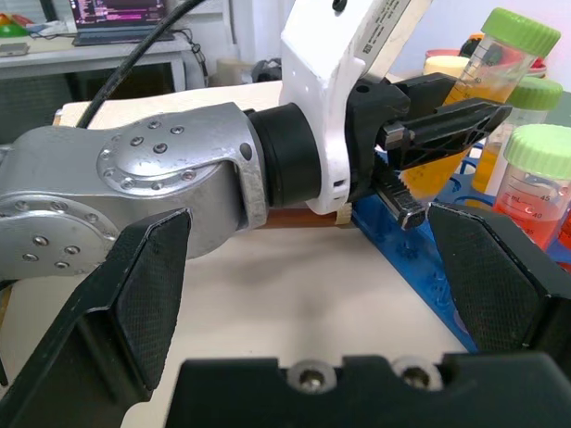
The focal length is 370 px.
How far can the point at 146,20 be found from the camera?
119.9 centimetres

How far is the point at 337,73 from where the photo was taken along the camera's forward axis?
129 mm

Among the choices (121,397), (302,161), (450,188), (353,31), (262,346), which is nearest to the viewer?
(121,397)

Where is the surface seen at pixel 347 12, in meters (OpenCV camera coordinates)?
(0.021, -0.067, 0.122)

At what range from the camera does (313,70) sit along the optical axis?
5.36 inches

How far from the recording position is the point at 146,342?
70 millimetres

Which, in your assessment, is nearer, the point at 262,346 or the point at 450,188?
the point at 262,346

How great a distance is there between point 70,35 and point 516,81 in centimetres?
146.2

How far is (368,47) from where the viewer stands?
160 mm

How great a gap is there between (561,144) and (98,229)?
18.7cm

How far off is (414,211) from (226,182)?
0.280 ft

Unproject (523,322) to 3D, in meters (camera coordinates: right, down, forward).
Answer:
(0.043, 0.020, 0.066)

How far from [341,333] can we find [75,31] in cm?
148.9

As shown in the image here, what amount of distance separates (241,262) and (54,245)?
13.5cm

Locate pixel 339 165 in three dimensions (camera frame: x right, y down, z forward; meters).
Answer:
(0.022, -0.020, 0.151)

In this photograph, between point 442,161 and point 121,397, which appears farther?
point 442,161

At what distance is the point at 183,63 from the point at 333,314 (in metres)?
1.179

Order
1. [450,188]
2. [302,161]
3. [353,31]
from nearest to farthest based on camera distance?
1. [353,31]
2. [302,161]
3. [450,188]

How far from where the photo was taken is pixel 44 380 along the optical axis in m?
0.050

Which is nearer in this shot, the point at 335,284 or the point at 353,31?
the point at 353,31

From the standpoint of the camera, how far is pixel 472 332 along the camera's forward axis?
0.085 metres

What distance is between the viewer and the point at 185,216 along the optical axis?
0.103 m

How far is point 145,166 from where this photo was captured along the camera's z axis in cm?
13.2
